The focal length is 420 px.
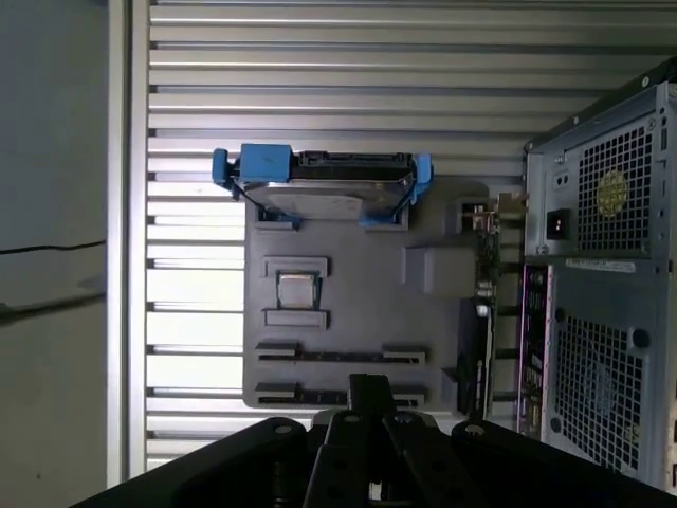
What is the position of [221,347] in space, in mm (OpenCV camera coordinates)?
(-107, 81, 379)

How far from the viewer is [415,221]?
14.59 inches

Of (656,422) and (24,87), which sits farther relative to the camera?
(24,87)

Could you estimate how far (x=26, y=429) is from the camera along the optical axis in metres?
1.176

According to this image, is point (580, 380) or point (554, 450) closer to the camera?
point (554, 450)

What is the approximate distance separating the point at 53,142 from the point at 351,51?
1.138 meters

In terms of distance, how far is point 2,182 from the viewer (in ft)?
3.808

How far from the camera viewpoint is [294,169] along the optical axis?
22.3cm

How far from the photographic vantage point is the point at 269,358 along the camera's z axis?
1.160 ft

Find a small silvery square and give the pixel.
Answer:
(299, 288)

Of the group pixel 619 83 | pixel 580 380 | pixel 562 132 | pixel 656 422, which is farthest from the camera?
pixel 619 83

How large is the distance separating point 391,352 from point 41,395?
4.091ft

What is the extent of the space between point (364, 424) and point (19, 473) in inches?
60.10

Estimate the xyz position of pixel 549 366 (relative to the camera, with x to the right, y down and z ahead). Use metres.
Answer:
(0.161, 0.083, 0.318)

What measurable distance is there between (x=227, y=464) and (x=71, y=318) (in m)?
1.303

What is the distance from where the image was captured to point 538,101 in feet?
1.230

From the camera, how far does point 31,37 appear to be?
116.0 cm

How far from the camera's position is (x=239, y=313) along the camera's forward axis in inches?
14.88
